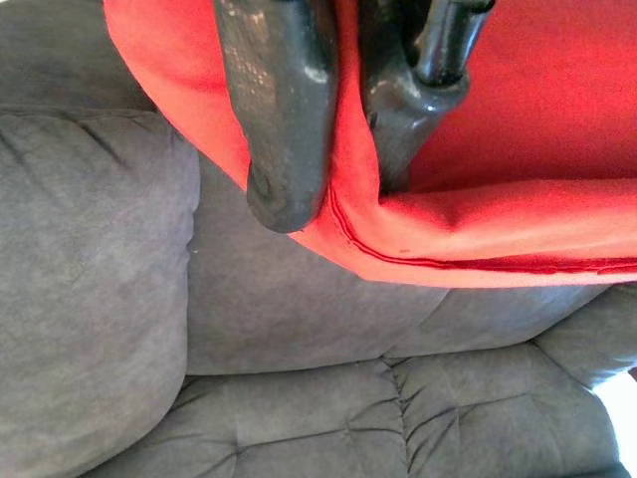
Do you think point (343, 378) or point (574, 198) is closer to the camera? Point (574, 198) is in front.
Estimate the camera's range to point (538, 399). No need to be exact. About 40 inches.
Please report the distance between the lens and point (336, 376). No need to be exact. Roughly 34 inches from the viewpoint.
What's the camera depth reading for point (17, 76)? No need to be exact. The camera is 14 inches from point (17, 76).
